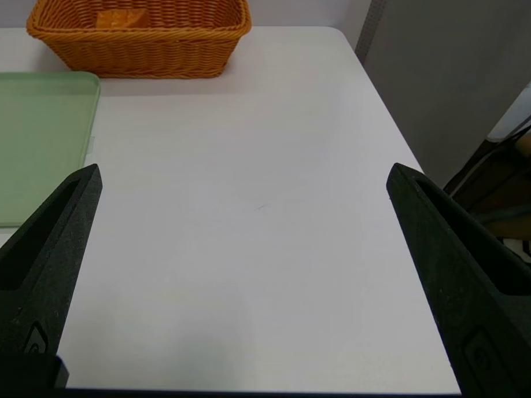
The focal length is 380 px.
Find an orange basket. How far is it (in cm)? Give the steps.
Position in the image: (180, 48)
Edges: (27, 29), (249, 29)
Apparent size = 249 - 27 = 222 px
Real size ≈ 27.9 cm
Distance = focal length * real size / apparent size = 380 * 27.9 / 222 = 47.8 cm
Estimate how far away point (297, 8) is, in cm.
65.5
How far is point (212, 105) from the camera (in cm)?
51.7
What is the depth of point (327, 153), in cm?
46.3
